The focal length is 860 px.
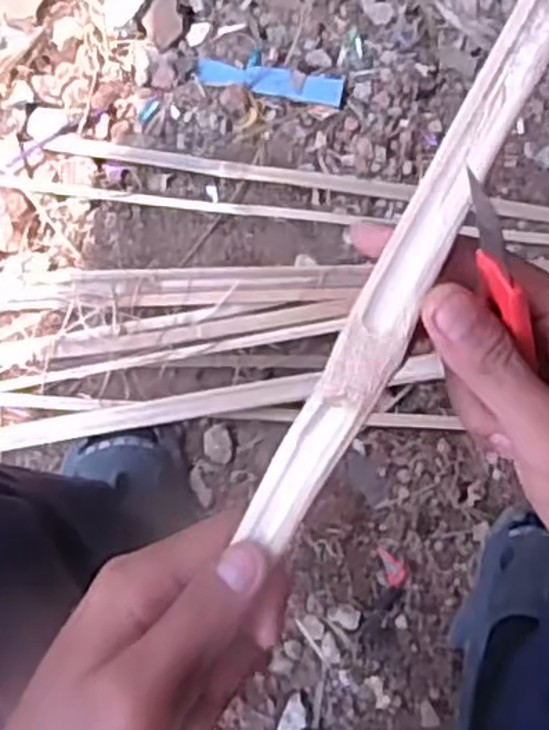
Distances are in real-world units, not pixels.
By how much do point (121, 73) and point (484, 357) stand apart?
914 millimetres

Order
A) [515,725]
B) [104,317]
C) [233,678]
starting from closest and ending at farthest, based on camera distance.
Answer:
[233,678] → [515,725] → [104,317]

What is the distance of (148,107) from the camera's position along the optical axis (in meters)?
1.075

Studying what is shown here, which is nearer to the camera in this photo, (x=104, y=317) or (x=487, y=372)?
(x=487, y=372)

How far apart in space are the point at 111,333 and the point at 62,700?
2.280ft

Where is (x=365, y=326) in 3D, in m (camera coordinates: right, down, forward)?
(0.032, -0.015, 0.308)

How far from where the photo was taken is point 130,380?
0.981m

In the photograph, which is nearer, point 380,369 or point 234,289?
point 380,369

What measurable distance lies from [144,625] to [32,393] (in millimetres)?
700

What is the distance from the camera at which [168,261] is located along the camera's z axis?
1.039 m

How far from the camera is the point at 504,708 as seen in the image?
784mm

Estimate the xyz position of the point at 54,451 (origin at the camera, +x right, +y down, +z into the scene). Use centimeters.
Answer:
(-24.5, 9.1, 96.7)

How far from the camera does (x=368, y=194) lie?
3.445 ft

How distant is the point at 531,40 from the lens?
0.929 ft

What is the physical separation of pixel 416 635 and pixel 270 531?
62.9cm

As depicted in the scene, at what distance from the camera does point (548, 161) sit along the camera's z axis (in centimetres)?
106.2

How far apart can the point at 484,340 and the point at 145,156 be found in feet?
2.773

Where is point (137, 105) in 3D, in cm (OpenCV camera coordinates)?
(-17.8, -33.7, 107.4)

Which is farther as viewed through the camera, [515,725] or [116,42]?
[116,42]

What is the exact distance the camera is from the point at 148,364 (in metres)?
0.983

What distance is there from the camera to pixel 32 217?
3.326 ft

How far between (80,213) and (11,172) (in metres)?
0.101

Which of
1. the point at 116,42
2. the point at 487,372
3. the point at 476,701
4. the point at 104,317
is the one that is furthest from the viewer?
the point at 116,42
